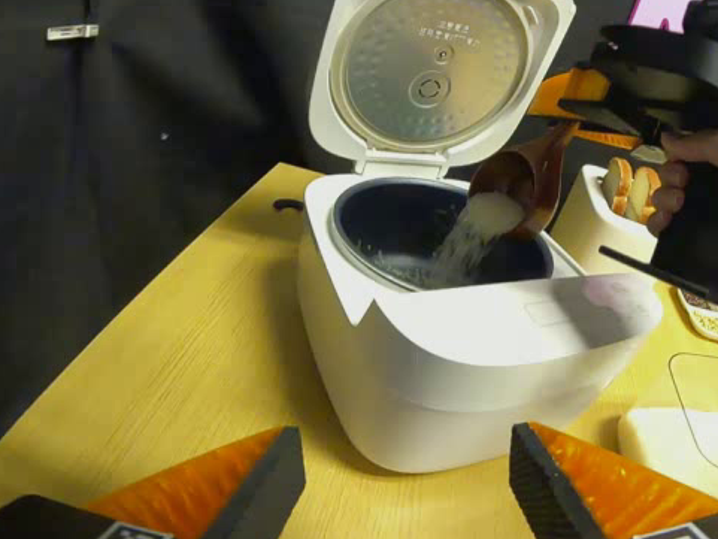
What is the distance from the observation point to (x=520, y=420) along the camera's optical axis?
0.306m

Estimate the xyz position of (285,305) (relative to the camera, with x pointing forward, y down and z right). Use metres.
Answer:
(0.508, 0.044, -0.079)

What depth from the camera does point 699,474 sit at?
32.9cm

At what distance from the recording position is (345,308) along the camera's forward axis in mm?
314

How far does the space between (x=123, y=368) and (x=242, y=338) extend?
123 millimetres

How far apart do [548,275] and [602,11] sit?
1.845 ft

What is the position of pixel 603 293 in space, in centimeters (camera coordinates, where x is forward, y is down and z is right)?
(28.9, 2.2, 16.2)

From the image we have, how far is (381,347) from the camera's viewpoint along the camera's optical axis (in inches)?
10.55

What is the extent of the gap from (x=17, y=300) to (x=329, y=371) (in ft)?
2.277

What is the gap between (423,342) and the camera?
245 mm

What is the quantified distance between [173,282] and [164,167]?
1.430 ft

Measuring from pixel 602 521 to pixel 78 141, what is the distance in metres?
0.931

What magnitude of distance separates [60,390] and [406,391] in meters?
0.297

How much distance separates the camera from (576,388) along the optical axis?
0.299 metres

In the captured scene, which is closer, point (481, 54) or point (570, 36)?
point (481, 54)

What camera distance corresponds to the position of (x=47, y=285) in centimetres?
78.0

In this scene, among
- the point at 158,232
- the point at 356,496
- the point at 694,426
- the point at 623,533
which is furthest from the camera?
the point at 158,232

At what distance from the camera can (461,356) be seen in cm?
24.2

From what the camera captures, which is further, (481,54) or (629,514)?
(481,54)

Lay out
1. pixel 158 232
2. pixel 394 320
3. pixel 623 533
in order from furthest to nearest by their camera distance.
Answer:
pixel 158 232
pixel 394 320
pixel 623 533

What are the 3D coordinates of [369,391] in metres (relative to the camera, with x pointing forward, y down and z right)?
(0.297, 0.089, 0.006)

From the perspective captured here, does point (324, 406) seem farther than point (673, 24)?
No

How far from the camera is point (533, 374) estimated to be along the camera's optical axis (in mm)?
254
